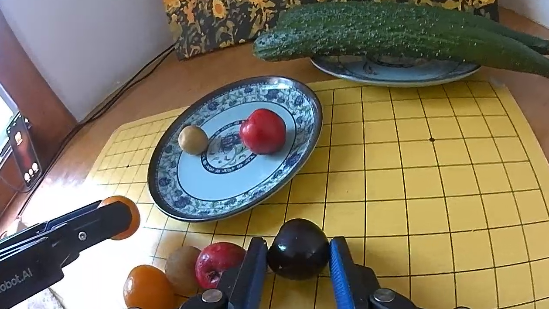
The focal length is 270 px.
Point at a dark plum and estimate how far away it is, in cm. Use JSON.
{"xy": [298, 255], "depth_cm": 11.3}
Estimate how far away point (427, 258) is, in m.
0.121
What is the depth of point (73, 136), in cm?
39.2
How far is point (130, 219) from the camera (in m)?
0.137
